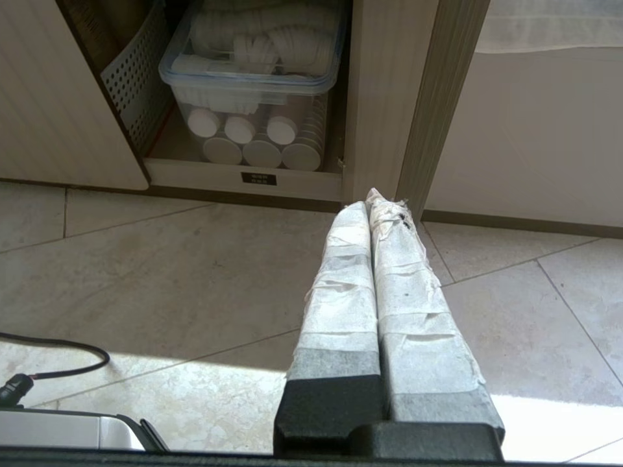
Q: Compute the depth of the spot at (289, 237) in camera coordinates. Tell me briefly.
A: The spot at (289, 237) is at a depth of 0.890 m.
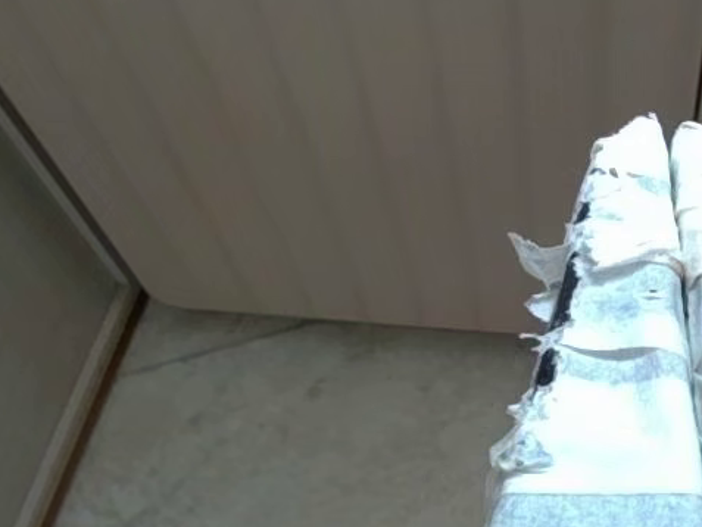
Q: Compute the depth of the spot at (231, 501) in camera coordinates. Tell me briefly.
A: The spot at (231, 501) is at a depth of 0.808 m.
